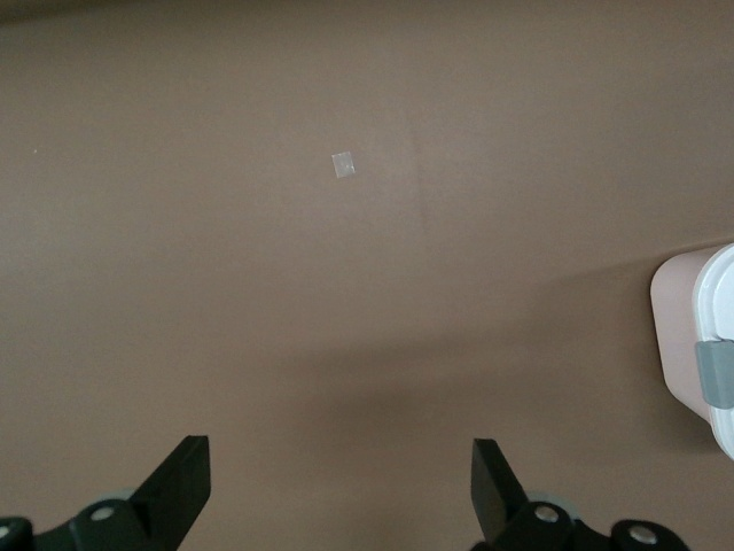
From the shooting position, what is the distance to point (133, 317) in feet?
2.027

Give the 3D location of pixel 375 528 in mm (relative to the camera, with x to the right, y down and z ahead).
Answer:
(7, 353, 629)

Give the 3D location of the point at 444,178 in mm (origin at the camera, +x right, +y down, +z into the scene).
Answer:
(94, -130, 566)

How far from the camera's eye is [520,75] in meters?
0.546

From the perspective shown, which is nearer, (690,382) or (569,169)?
(690,382)

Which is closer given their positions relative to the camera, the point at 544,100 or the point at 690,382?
the point at 690,382

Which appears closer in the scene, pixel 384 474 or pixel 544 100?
pixel 544 100

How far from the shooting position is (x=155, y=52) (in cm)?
57.1

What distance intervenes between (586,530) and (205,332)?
578 millimetres

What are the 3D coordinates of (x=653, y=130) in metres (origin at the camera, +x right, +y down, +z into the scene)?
(0.348, -0.185, 0.543)

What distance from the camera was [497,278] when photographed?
576 mm

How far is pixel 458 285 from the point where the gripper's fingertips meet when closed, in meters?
0.438

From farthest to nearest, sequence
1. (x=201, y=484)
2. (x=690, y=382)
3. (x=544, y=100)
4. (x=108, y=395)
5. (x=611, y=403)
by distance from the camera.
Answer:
(x=108, y=395), (x=611, y=403), (x=544, y=100), (x=690, y=382), (x=201, y=484)

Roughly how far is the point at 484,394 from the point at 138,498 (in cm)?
53.4

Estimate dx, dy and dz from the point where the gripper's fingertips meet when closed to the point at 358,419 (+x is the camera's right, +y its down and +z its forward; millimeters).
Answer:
(-6, 129, 447)

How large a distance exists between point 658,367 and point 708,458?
0.143 meters

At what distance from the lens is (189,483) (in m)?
0.135

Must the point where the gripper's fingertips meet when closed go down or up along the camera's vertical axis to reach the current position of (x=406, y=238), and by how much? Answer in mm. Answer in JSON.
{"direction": "up", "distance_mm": 117}

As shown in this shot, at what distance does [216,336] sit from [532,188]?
0.464 m

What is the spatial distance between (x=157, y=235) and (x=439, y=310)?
1.291ft

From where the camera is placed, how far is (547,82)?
1.786 feet

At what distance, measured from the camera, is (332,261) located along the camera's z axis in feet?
1.930

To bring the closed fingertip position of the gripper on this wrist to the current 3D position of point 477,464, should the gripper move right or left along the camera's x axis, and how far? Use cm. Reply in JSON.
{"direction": "right", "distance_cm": 4.4}

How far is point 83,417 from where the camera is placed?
64.0cm

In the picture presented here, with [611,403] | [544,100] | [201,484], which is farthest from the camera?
[611,403]

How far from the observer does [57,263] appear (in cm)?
61.6

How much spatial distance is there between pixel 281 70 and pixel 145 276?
331 mm
